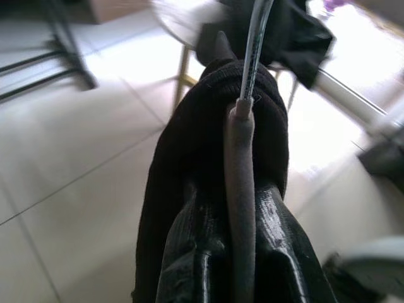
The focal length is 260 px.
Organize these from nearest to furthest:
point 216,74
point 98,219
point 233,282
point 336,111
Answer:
1. point 233,282
2. point 216,74
3. point 98,219
4. point 336,111

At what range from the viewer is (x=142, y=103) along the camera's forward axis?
3.379 ft

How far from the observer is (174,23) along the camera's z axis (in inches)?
23.11

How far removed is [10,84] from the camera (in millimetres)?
1040

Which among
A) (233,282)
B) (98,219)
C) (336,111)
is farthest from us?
(336,111)

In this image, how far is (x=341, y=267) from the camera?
0.40 meters

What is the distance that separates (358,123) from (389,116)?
0.364 feet

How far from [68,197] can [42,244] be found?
0.520 feet

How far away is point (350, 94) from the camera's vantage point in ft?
3.71

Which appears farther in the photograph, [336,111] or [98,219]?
[336,111]

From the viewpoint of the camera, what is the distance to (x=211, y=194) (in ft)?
0.21

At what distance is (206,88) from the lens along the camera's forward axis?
84mm

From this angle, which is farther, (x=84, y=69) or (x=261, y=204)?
(x=84, y=69)

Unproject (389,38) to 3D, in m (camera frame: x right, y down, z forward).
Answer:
(0.905, -0.562, 1.170)

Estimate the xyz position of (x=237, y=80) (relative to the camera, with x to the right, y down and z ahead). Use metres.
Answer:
(0.012, -0.024, 0.081)

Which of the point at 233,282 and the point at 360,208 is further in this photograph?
the point at 360,208

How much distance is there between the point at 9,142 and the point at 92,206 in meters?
0.42

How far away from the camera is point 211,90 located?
0.272 ft

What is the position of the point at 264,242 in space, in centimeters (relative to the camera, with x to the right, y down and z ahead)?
(1.4, 2.0, 5.7)

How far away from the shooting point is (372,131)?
107.7 cm

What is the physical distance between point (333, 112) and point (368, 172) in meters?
0.31

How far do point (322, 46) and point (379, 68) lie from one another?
0.88 metres

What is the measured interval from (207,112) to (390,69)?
1.48 meters
